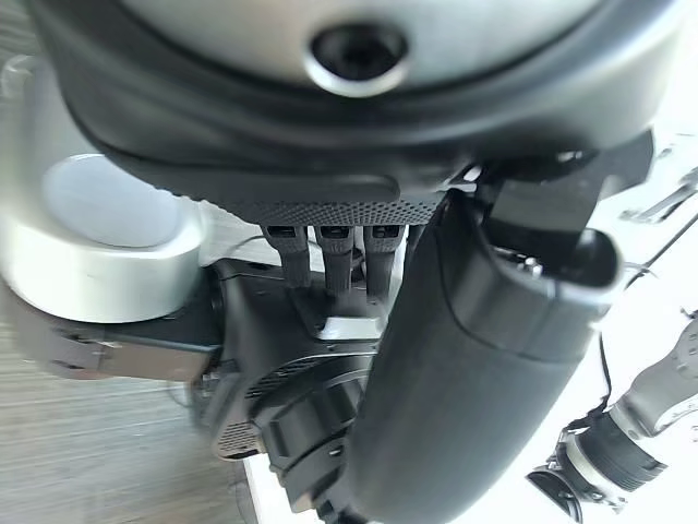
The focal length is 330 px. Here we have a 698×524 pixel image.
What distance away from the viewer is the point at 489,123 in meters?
0.05

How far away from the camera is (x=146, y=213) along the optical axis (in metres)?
0.14

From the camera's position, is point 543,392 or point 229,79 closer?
point 229,79

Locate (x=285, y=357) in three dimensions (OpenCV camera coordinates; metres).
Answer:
(-0.037, 0.038, 0.155)

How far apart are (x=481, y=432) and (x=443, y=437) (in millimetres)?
12

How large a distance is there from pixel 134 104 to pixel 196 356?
5.58 inches

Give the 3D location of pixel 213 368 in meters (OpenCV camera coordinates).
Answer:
(-0.081, 0.050, 0.178)

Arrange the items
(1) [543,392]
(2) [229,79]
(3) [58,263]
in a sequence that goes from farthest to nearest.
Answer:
(3) [58,263] > (1) [543,392] > (2) [229,79]

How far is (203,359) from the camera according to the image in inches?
6.59

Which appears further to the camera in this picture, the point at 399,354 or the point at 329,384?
the point at 329,384

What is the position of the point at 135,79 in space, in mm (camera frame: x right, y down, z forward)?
(-31, -27, 45)

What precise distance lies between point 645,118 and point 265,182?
0.06 metres

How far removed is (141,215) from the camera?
13.8 centimetres

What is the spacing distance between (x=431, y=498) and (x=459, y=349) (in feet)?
0.18

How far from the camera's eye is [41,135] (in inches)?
5.05

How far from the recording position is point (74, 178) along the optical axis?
130mm

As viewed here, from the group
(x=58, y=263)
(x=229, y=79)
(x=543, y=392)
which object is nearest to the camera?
(x=229, y=79)

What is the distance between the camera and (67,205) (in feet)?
0.41

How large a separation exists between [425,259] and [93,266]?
130mm

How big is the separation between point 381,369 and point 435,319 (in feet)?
0.10

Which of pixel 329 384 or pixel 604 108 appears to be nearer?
pixel 604 108

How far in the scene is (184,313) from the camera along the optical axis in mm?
166

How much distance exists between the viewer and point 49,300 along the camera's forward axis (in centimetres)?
12.9
